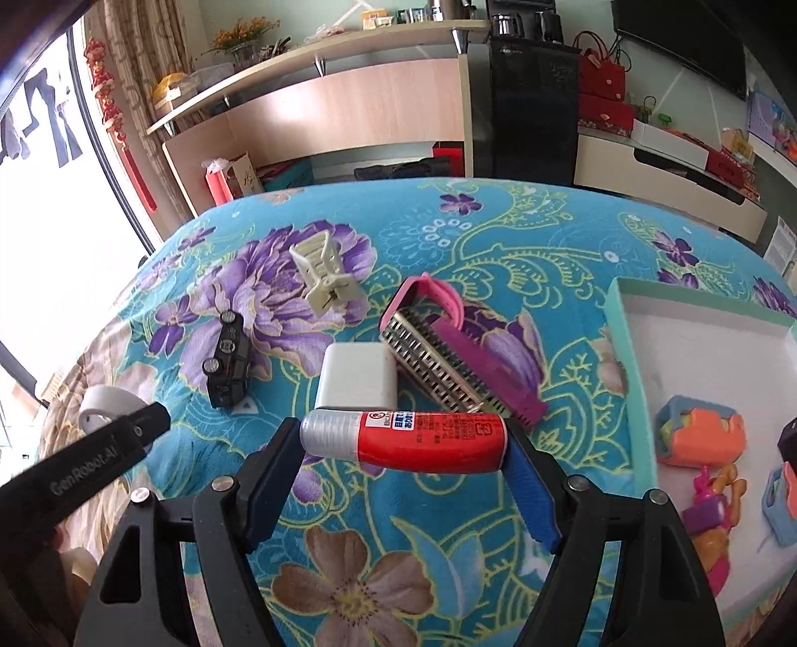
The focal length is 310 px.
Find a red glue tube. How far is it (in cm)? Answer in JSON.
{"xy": [414, 441], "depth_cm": 10.0}
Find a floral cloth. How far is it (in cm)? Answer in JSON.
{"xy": [349, 573], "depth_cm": 11.0}
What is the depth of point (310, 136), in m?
1.162
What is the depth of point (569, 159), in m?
0.870
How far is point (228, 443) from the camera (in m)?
0.158
